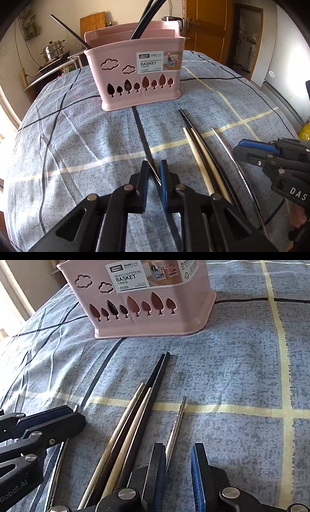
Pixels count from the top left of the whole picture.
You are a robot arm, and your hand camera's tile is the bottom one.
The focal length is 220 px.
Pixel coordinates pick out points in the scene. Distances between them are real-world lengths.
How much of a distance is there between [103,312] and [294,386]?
211 millimetres

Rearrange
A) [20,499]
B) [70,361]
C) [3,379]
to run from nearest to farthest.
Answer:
[20,499] → [70,361] → [3,379]

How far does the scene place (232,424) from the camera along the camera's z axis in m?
0.133

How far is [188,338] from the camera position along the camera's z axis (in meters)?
0.209

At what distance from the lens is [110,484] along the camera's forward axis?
132mm

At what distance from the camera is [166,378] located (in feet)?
0.599

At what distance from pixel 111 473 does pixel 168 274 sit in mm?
164

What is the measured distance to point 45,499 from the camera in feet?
0.463

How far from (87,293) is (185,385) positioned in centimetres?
15.5

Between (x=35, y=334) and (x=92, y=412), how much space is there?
0.294 meters

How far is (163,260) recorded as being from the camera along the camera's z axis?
0.167 metres

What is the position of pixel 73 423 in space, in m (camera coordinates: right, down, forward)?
(-0.065, 0.029, 0.168)

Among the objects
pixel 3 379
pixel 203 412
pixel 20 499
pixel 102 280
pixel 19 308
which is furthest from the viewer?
pixel 19 308

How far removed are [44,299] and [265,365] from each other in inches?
59.69

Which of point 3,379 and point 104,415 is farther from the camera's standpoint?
point 3,379

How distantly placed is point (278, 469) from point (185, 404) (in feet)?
0.257

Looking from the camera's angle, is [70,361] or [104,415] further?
[70,361]

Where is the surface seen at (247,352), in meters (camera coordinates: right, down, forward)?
(0.075, -0.028, 0.169)

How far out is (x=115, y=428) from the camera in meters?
0.163

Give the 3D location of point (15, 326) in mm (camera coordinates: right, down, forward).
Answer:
(-1021, -435, 1344)

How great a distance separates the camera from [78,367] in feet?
0.782

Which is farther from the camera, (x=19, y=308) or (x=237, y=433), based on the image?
(x=19, y=308)

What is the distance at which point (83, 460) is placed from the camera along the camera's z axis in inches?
6.09
